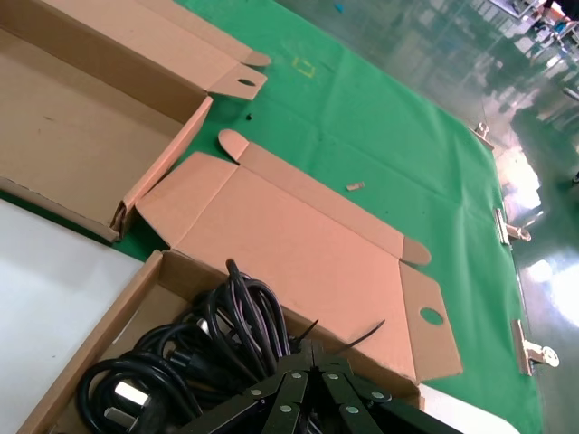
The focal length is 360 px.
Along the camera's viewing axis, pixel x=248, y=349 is 228 mm out.
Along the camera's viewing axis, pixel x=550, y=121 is 3519 mm out.
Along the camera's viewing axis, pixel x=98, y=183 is 328 mm out.
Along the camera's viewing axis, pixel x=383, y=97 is 663 mm out.
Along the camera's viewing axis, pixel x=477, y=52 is 3558 mm out.
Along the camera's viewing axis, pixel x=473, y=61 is 3355 mm out.
